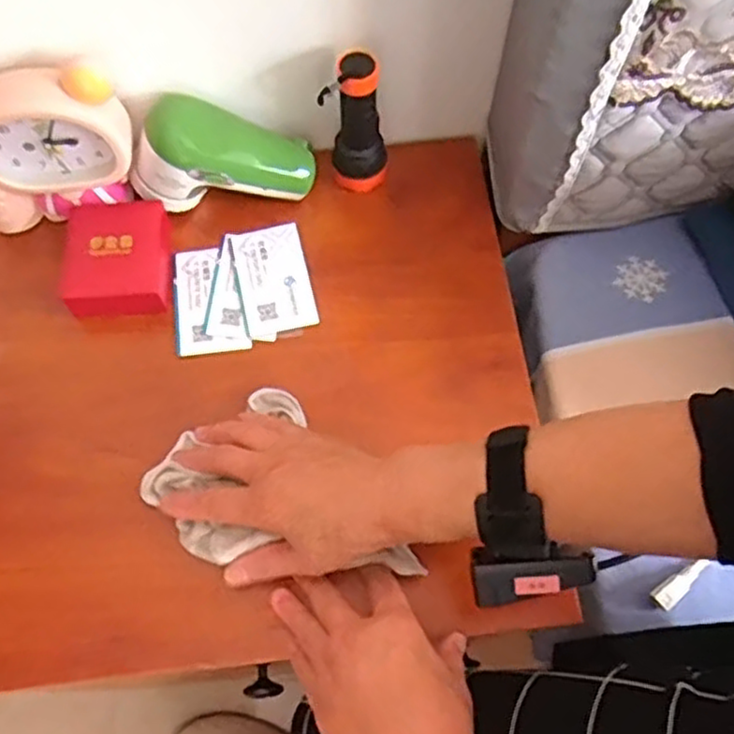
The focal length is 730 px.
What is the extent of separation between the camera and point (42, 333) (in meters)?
0.534

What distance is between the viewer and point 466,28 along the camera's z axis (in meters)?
0.513

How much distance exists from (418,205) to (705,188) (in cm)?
22.1

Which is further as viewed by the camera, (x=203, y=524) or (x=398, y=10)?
(x=398, y=10)

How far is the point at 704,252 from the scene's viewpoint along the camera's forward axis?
57.4 cm

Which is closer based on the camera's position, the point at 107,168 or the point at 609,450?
the point at 609,450

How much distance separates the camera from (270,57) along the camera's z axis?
53.0 cm

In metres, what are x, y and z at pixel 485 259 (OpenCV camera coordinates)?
(0.091, -0.082, 0.558)

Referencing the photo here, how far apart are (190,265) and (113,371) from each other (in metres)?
0.098

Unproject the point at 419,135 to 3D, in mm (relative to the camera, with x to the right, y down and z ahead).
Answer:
(42, -185, 582)

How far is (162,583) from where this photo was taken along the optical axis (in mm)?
461

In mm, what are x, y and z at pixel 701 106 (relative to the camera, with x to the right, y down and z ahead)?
(213, -166, 464)

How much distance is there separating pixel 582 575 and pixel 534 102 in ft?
0.961

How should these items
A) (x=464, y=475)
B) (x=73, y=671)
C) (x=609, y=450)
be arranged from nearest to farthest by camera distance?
(x=609, y=450), (x=464, y=475), (x=73, y=671)

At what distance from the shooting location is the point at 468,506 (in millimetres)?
385

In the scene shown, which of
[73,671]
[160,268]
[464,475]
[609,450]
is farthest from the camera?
[160,268]

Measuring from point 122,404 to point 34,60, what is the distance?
0.780 ft

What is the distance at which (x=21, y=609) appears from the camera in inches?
17.78

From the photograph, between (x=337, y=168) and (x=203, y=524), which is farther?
(x=337, y=168)

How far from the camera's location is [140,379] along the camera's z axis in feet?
1.713

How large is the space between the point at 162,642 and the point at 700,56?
0.475 meters

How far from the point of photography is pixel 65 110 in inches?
18.55

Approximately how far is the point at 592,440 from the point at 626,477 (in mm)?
23
